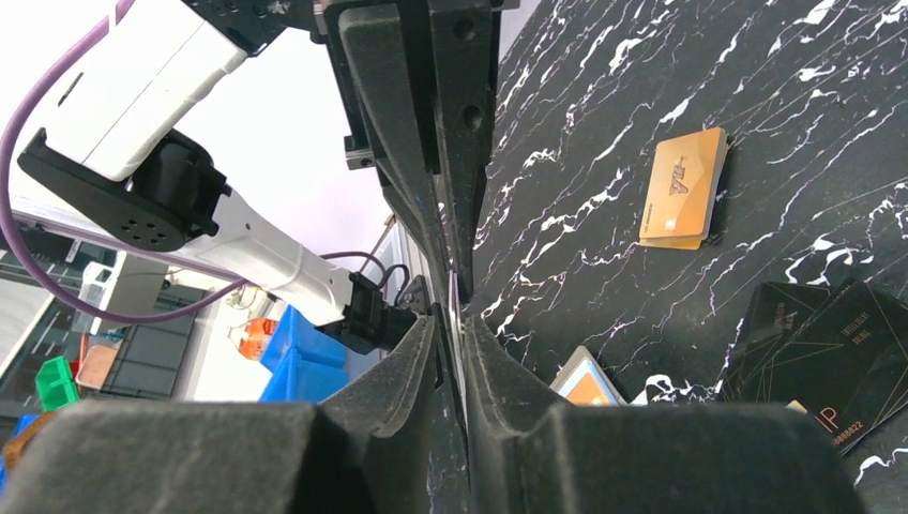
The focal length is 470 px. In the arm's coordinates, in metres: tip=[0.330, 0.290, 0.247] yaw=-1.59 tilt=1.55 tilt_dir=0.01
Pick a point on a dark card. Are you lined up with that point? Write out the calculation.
Dark card: pixel (783, 305)
Going straight down, the gripper lands at: (784, 441)
Gap right in the image ≈ 0.033 m
Gap up in the image ≈ 0.070 m
Image right, in the arm's axes = (cos(yaw), sin(yaw)) = (cos(-1.59), sin(-1.59)) = (-0.019, -1.000)
Image up, in the arm's axes = (-sin(yaw), cos(yaw)) = (1.000, -0.019)
Move = gap right · image right + gap up · image up = 0.033 · (-0.019, -1.000) + 0.070 · (1.000, -0.019) = (0.069, -0.034) m
Goal = tip + move = (0.330, 0.290) + (0.069, -0.034) = (0.399, 0.256) m
Distance to move = √(0.069² + (-0.034)²) = 0.077 m
Lined up (within 0.02 m)? 0.077 ≥ 0.02, so no
